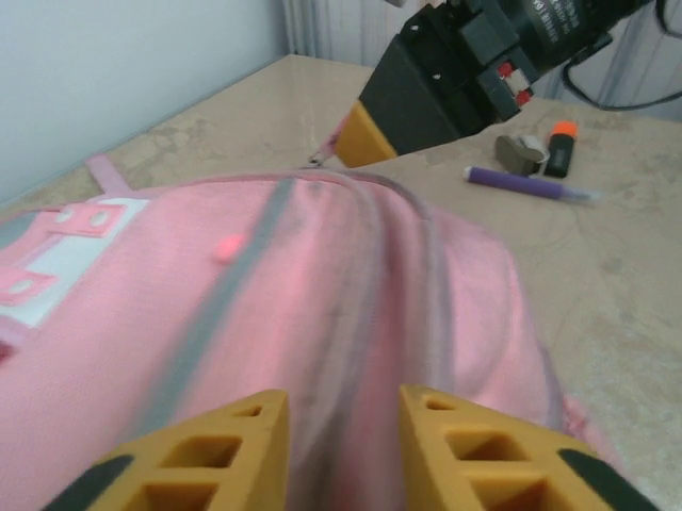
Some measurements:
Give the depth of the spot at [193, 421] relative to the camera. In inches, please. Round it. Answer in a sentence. Relative to the camera, the spot at [193, 421] sits at a depth of 3 in.
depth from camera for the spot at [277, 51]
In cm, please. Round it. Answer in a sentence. The spot at [277, 51] lies at roughly 89 cm from the camera.
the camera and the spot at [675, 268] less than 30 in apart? yes
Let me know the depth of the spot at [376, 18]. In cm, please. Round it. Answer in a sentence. In this image, the depth of the spot at [376, 18] is roughly 75 cm.
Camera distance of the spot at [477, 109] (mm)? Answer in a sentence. The spot at [477, 109] sits 192 mm from the camera.
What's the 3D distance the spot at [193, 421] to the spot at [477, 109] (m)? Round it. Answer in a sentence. The spot at [193, 421] and the spot at [477, 109] are 0.18 m apart.
